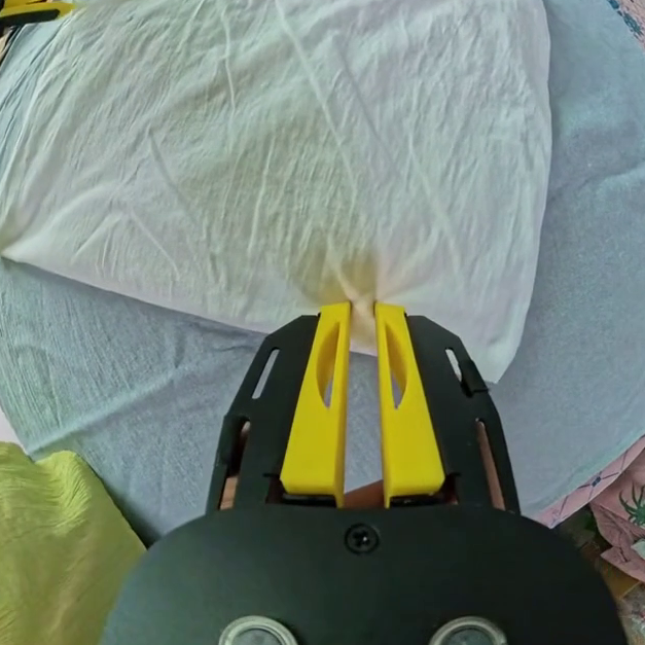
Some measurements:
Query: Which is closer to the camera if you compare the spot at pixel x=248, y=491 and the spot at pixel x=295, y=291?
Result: The spot at pixel x=248, y=491 is closer to the camera.
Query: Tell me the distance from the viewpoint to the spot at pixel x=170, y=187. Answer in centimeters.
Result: 19.7 cm from the camera.
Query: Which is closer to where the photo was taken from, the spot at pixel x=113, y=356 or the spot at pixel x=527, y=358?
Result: Closer: the spot at pixel x=527, y=358
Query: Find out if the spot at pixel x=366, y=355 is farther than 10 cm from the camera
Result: yes
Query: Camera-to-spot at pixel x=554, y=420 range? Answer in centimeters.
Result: That's 20.1 cm.
